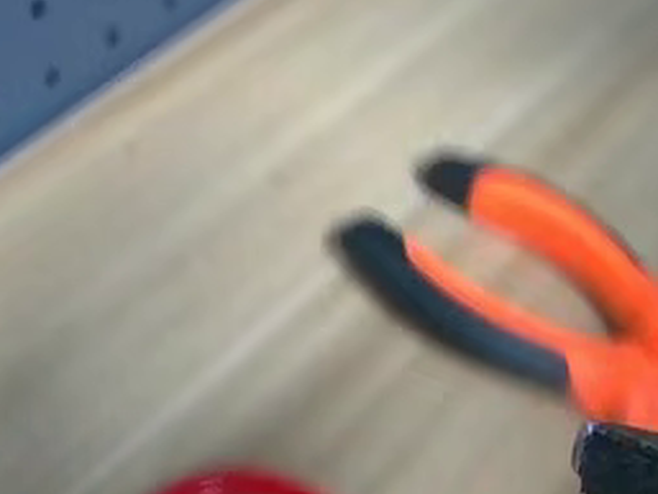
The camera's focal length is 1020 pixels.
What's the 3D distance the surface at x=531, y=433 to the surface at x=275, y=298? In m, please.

~0.076 metres

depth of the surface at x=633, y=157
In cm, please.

Its depth is about 32.5 centimetres.

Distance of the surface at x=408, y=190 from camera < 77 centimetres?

Yes.

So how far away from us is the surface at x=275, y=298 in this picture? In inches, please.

Approximately 11.1 inches.

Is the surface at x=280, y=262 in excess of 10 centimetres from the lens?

Yes.

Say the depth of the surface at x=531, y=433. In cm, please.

It's 26.0 centimetres away.

